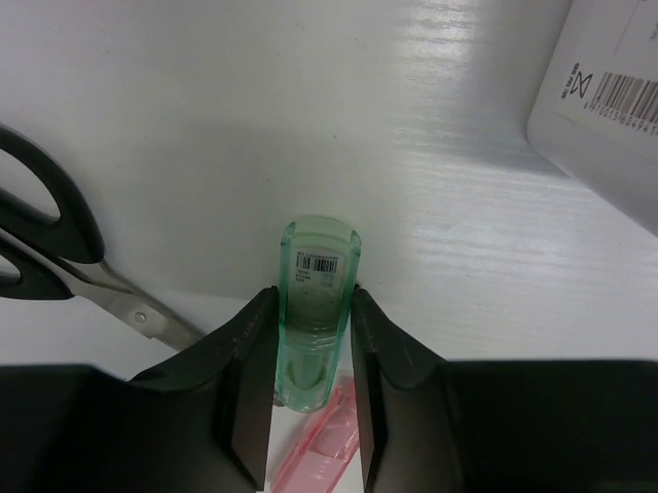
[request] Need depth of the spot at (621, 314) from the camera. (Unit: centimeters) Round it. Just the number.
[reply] 15
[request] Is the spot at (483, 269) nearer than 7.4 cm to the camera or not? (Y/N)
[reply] N
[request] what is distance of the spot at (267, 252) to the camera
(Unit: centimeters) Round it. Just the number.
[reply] 14
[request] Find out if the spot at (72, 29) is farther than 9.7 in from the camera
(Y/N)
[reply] N
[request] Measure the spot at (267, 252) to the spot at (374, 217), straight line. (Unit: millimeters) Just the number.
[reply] 40
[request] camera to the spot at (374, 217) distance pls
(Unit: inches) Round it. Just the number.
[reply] 5
